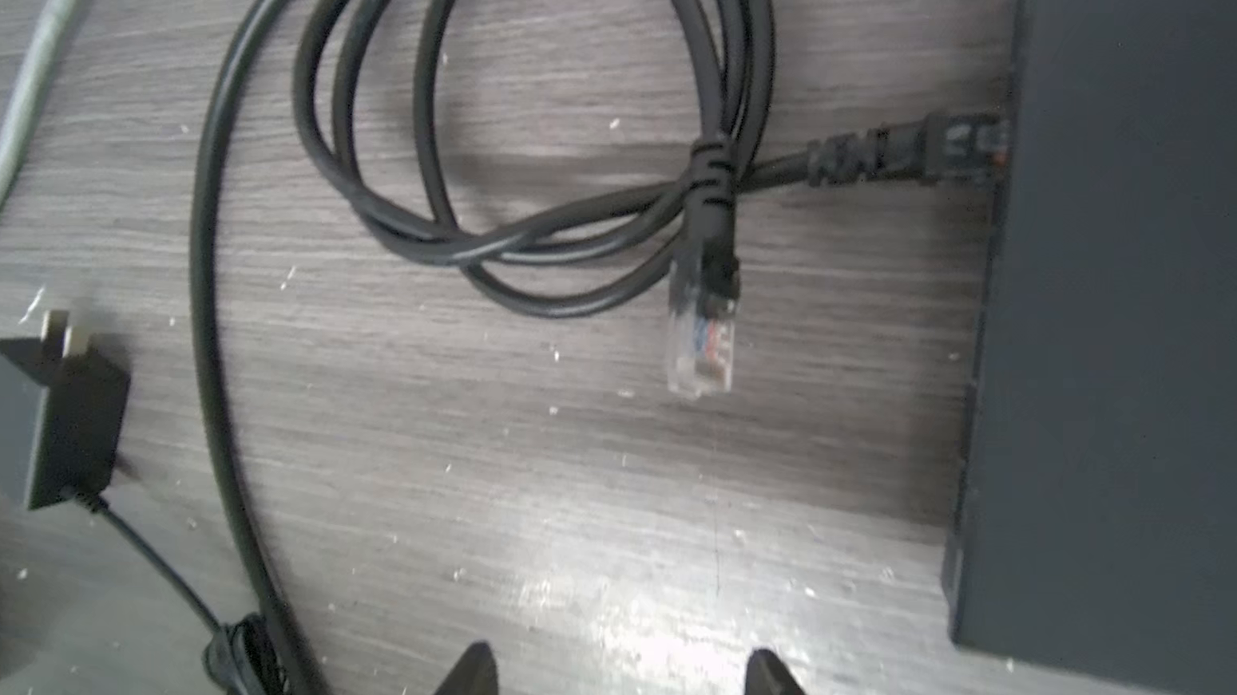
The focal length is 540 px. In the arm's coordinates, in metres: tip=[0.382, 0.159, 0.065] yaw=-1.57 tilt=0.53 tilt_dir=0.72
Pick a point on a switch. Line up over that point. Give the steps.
Switch: pixel (1215, 302)
Spot straight below the gripper: (685, 558)
Gap right in the picture ≈ 0.089 m
Gap up in the picture ≈ 0.061 m
Picture right, in the arm's axes = (cos(yaw), sin(yaw)) = (cos(-1.57), sin(-1.57)) = (0.001, -1.000)
Picture up, in the arm's axes = (-sin(yaw), cos(yaw)) = (1.000, 0.001)
Move = gap right × picture right + gap up × picture up = 0.089 × (0.001, -1.000) + 0.061 × (1.000, 0.001) = (0.061, -0.089) m
Goal = tip + move = (0.382, 0.159) + (0.061, -0.089) = (0.443, 0.070) m
Length of the move = √(0.061² + (-0.089)²) = 0.108 m
Lined up before the move (within 0.02 m)? 0.108 ≥ 0.02, so no
